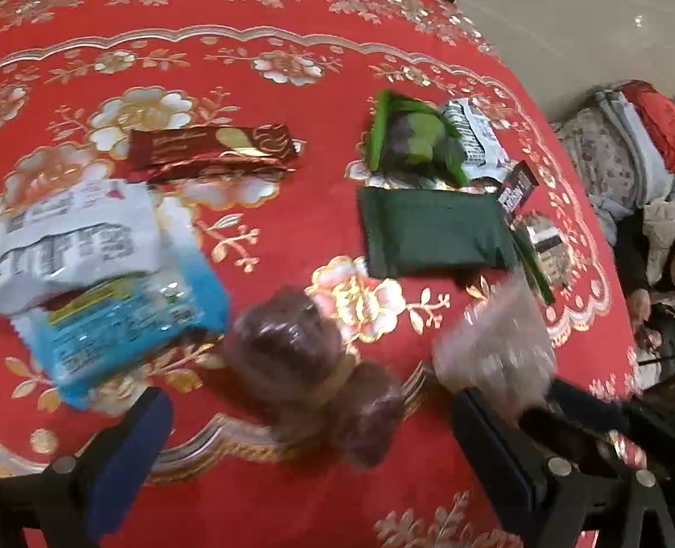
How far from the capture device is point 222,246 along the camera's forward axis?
150 mm

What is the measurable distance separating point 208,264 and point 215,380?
1.95 inches

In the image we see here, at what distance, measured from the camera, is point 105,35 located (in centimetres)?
16.8

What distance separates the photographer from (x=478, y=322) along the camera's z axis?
14.7 cm

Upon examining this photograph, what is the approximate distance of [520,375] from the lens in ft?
0.463

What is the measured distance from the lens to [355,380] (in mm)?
114

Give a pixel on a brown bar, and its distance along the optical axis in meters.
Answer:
[213,148], 0.153 meters

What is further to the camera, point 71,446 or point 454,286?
point 454,286

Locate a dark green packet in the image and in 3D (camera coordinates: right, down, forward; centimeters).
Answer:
(431, 234), at (5.0, -2.1, 18.3)

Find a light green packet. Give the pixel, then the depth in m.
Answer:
[414, 137], 0.189 m

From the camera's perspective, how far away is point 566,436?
124 mm

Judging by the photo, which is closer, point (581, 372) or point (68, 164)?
point (68, 164)

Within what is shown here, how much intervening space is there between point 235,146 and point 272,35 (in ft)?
0.448

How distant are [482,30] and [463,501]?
835 millimetres

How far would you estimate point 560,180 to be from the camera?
303 millimetres

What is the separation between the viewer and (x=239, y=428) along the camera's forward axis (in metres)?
0.126

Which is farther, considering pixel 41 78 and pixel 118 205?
pixel 41 78

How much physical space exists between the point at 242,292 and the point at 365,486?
102 millimetres

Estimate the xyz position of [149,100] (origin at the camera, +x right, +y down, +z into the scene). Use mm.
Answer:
(-105, -101, 163)

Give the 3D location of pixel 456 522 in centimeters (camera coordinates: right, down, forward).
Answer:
(6.5, 12.8, 14.3)
